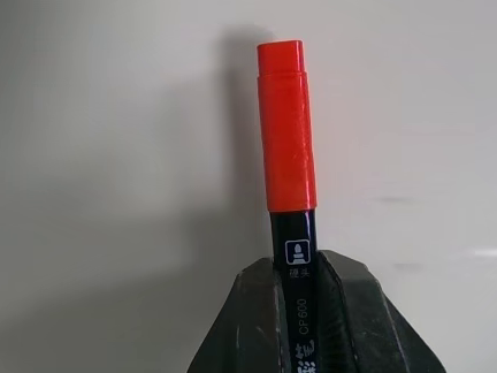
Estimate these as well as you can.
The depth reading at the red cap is 4 inches.
